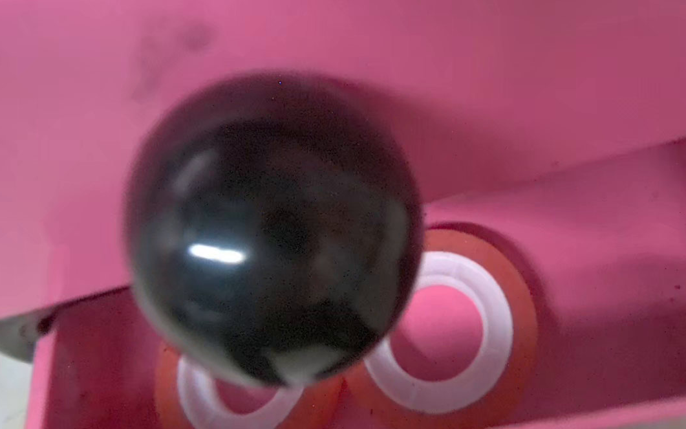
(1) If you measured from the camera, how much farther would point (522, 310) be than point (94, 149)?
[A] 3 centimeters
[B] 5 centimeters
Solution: [B] 5 centimeters
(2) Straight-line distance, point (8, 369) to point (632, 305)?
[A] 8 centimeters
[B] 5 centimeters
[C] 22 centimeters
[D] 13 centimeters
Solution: [C] 22 centimeters
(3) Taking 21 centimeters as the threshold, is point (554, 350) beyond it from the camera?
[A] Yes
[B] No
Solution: [B] No
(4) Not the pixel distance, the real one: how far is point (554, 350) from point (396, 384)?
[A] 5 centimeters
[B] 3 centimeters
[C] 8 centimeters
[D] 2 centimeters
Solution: [A] 5 centimeters
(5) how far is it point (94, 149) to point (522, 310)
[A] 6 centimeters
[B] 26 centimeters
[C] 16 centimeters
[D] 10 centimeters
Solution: [D] 10 centimeters
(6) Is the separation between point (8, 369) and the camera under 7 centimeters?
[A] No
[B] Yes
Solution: [A] No
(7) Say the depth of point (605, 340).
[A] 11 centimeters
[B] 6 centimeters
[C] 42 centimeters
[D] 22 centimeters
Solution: [A] 11 centimeters
